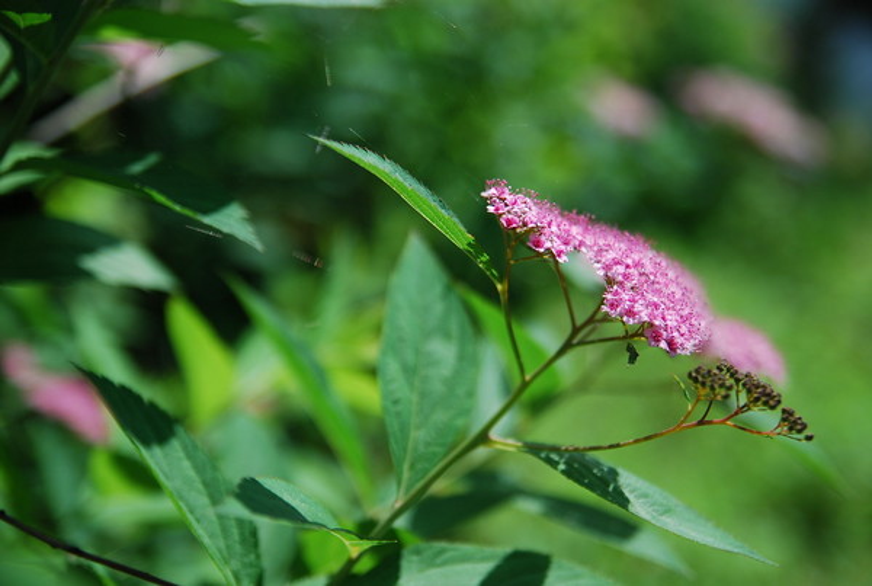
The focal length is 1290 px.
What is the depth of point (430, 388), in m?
0.329
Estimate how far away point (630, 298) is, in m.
0.268
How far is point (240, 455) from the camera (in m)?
0.400
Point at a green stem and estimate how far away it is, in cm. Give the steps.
Pixel: (507, 311)
Opposite edges: (506, 243), (522, 380)
Size in the image = sqrt((522 - 506)^2 + (380 - 243)^2) = 138 px
True size: about 3.0 cm
Distance = focal length * true size / size in the image = 1290 * 3.0 / 138 = 28.0 cm
